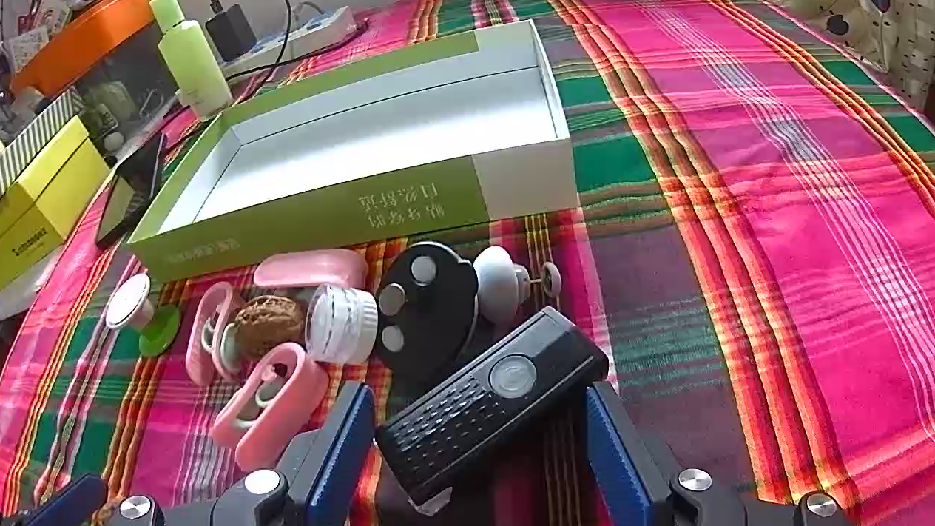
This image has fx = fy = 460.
If the black remote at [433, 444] were shoved sideways into the pink clip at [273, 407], which side of the black remote would take the hit, right or left, as the camera sees it?
(A) right
(B) left
(B)
Along the camera's left-right direction, which way would the pink clip have to move to get farther from the black remote: left or right?
(A) left
(B) right
(A)
